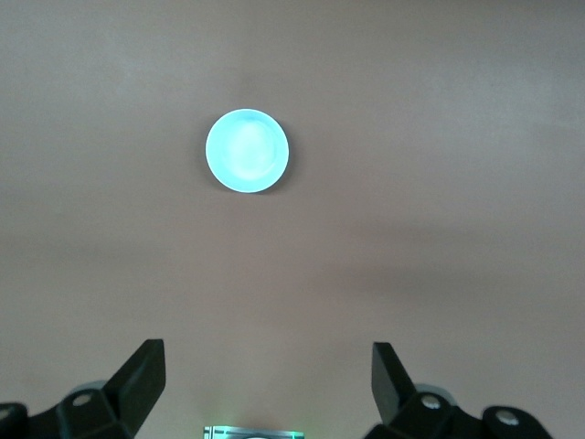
Prompt: Sideways distance, fingertips to the light blue bowl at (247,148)? A rough figure will do.
Response: Left 6 centimeters

Prompt: Forward distance along the gripper's pointing direction, fingertips to the light blue bowl? A rough figure will do.
Response: 41 centimeters

